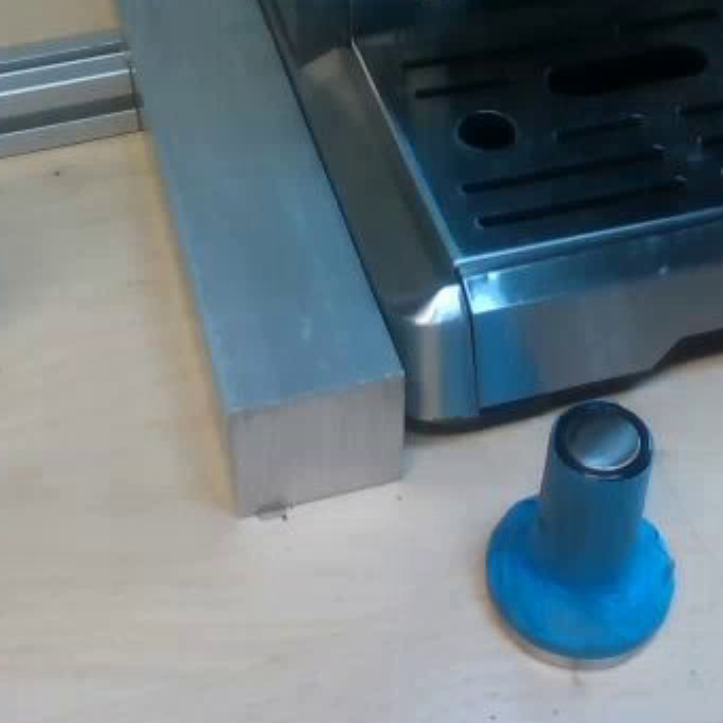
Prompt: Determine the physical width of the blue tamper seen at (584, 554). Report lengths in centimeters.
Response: 4

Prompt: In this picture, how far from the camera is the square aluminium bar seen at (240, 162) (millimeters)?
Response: 405

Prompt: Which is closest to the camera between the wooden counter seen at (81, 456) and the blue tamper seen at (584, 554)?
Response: blue tamper

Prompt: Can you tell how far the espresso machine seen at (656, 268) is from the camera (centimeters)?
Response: 37

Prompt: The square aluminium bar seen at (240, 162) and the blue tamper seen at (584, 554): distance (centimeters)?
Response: 16

